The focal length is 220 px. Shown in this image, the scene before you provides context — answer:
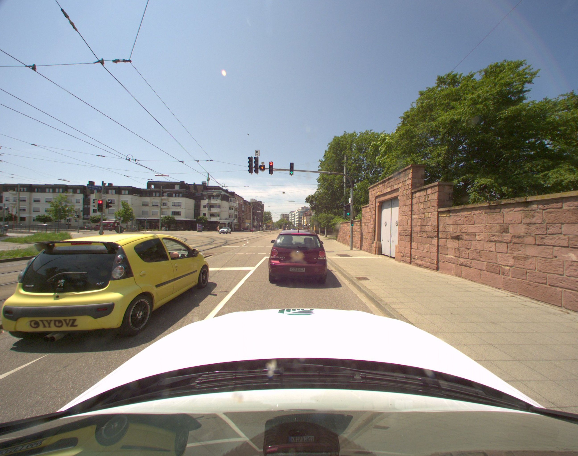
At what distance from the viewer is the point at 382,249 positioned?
11681 millimetres

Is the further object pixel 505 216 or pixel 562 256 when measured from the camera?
pixel 505 216

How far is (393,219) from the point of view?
10.6 meters

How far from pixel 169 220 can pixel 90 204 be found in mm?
24225

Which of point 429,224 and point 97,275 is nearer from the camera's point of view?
point 97,275

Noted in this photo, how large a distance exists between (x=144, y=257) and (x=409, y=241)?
8524mm

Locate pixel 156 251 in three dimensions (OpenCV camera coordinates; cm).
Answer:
(-258, 47, 408)

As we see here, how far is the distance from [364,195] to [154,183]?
232 feet

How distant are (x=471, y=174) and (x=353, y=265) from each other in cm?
1184

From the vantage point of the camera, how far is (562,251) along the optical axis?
3.71m

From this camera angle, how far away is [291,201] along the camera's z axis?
192 feet

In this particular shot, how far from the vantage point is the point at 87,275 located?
3.13 metres

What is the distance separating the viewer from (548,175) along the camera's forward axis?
10108mm

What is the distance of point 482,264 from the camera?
17.3ft

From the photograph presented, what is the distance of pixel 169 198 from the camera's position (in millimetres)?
65573

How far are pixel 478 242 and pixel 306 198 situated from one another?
24009 mm

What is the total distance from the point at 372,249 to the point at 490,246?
24.2 feet

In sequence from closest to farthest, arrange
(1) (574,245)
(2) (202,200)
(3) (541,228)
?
(1) (574,245) < (3) (541,228) < (2) (202,200)

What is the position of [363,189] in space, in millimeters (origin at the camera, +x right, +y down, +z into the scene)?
(6568, -3436, 20165)

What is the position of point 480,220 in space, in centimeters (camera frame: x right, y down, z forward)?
(463, -15, 533)

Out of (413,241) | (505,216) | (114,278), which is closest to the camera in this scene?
(114,278)

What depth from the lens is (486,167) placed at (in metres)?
12.6

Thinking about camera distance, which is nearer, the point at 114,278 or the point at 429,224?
the point at 114,278
